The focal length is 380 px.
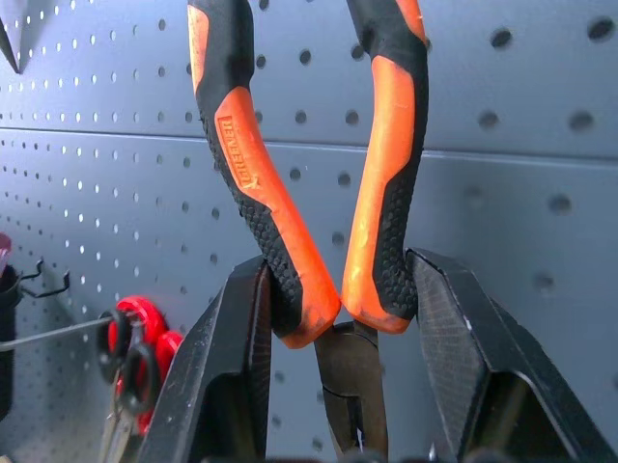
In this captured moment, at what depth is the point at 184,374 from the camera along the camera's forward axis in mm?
63

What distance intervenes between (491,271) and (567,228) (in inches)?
0.99

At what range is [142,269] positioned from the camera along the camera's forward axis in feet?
0.749

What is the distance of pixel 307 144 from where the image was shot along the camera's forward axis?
0.155 metres

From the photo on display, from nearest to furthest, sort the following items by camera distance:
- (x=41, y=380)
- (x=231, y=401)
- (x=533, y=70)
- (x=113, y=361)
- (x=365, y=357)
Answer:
(x=231, y=401)
(x=365, y=357)
(x=533, y=70)
(x=113, y=361)
(x=41, y=380)

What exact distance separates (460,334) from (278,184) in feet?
0.156

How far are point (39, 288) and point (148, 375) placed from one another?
0.189m

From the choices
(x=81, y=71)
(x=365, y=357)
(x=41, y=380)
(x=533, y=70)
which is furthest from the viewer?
(x=41, y=380)

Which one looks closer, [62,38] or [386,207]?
[386,207]

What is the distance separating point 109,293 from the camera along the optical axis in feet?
0.826

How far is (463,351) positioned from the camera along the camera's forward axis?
6.6 centimetres

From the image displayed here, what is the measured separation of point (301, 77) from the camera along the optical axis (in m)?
0.153

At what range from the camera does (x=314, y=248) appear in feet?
0.283

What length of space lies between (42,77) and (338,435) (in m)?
0.336

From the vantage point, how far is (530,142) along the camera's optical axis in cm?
11.5

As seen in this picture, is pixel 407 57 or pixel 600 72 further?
pixel 600 72

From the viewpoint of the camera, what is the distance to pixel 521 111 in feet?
0.377

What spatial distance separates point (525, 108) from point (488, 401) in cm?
9.2

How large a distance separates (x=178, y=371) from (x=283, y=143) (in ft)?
0.376

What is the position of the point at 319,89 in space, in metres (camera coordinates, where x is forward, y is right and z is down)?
(0.150, 0.005, -0.056)

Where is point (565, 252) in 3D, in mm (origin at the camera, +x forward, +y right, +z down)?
(113, 78, 6)

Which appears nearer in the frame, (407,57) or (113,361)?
(407,57)

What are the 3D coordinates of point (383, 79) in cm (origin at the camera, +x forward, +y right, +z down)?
(7.7, 1.6, -3.1)
